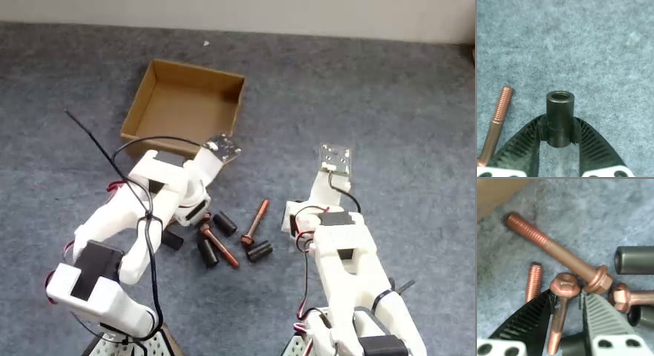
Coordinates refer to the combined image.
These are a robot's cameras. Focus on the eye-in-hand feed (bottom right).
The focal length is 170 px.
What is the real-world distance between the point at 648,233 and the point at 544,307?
8.0cm

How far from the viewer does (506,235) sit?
108mm

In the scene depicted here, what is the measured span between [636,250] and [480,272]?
0.105 metres

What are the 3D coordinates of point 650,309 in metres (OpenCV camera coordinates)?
(0.058, 0.029, 0.114)

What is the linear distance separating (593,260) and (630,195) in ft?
0.144

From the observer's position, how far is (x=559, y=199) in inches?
3.88

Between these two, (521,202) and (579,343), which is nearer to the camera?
(521,202)

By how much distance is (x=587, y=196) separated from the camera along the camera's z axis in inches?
3.83

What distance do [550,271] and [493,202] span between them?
5.4 cm

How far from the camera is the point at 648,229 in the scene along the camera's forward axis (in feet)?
0.339

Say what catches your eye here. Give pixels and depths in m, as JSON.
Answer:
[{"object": "bolt", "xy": [560, 317], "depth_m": 0.119}]

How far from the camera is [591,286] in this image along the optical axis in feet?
0.346

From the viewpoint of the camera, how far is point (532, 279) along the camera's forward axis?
4.43 inches

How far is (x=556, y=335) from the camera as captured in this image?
12.9 cm

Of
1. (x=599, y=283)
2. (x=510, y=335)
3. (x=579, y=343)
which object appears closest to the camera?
(x=510, y=335)

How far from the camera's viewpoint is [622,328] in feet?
0.277

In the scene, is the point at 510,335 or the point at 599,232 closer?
the point at 510,335

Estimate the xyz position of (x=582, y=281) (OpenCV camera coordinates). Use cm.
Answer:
(1.2, 0.9, 11.6)
